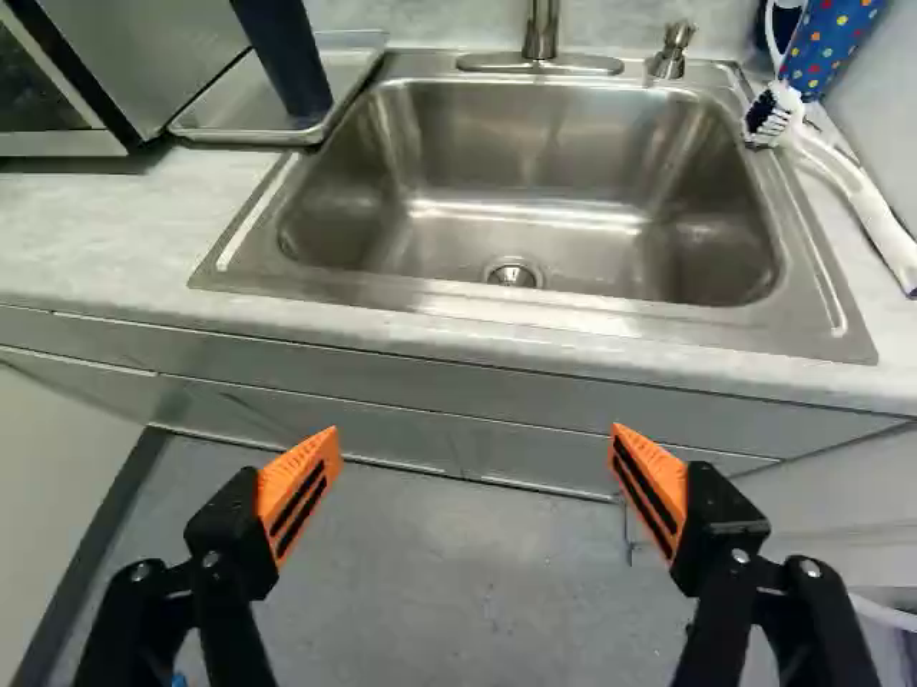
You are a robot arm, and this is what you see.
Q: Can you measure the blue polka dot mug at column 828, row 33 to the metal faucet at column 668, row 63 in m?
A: 0.185 m
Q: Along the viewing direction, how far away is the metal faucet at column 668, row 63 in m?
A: 0.493 m
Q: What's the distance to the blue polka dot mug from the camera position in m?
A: 0.387 m
